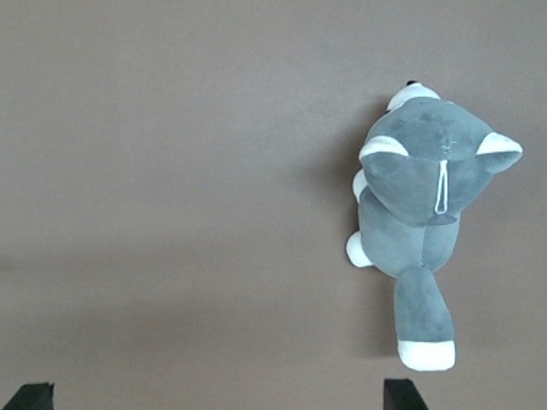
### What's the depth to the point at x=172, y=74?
609mm

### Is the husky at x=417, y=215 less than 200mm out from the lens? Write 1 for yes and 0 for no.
0

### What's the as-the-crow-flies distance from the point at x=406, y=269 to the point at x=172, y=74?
323mm

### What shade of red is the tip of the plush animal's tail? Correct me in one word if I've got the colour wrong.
White

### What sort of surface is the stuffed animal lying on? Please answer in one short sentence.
It is lying on a plain, brownish-grey surface.

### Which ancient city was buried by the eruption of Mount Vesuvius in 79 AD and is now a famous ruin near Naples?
Pompeii

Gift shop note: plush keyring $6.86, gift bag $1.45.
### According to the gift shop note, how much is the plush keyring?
$6.86

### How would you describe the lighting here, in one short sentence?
The light is soft and a bit dim, with gentle shadows on the surface.

